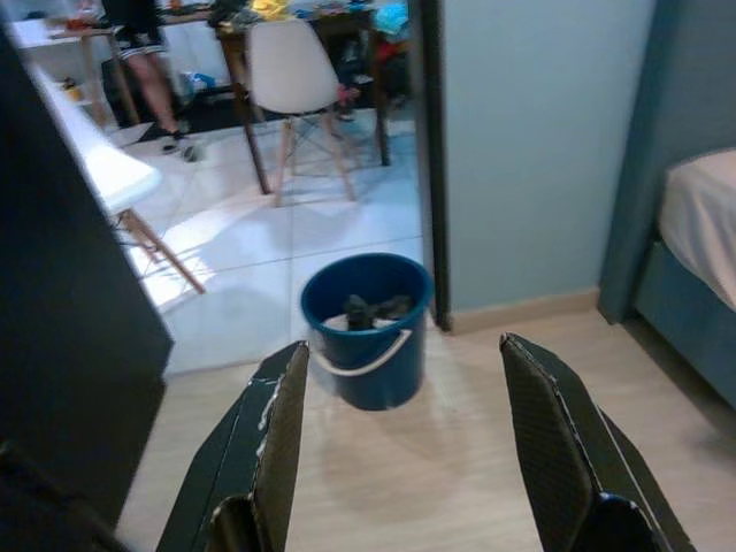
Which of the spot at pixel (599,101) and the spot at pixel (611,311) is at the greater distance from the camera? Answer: the spot at pixel (611,311)
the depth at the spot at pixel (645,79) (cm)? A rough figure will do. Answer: 89 cm
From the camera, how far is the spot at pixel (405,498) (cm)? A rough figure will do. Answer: 86 cm
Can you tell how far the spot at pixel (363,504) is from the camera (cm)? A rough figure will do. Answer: 86 cm
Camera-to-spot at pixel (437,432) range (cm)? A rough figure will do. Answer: 96 cm
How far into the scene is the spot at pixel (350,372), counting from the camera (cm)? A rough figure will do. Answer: 98 cm
